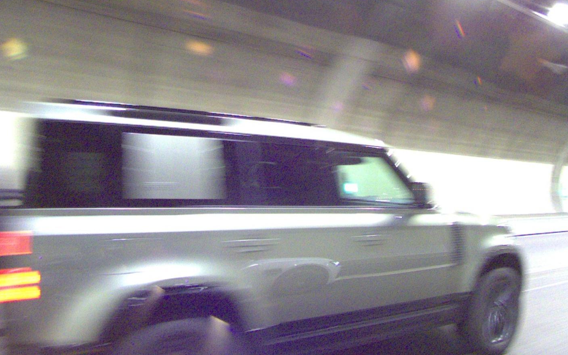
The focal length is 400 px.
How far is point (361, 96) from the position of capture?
15.4 metres

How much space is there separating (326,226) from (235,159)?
2.40 ft

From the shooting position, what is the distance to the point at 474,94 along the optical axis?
18.2m

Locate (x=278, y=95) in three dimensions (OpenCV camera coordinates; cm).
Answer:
(-19, -269, 1363)

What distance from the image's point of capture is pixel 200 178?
150 inches

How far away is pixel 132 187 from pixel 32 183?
1.59 ft

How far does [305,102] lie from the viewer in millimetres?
14286

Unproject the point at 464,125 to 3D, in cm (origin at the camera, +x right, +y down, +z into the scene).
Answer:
(873, -238, 1966)

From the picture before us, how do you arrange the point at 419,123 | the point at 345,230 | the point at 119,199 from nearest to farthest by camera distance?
the point at 119,199
the point at 345,230
the point at 419,123

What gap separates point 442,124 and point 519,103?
4670mm

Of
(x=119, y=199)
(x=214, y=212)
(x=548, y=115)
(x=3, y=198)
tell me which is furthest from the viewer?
(x=548, y=115)

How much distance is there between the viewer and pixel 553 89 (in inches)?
804

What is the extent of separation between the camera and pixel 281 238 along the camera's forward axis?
2425mm

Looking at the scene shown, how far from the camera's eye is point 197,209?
7.18 feet

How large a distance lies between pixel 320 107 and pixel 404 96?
3.83 metres

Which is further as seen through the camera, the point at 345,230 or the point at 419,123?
the point at 419,123

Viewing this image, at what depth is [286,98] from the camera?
13778 millimetres

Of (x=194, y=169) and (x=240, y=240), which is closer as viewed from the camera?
(x=240, y=240)

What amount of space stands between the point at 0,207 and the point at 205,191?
2.26m

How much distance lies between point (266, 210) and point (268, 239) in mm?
177

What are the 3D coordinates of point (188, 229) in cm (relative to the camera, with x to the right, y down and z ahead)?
(-52, 27, 214)

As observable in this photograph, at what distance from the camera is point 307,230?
2.57m

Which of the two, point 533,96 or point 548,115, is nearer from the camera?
point 533,96
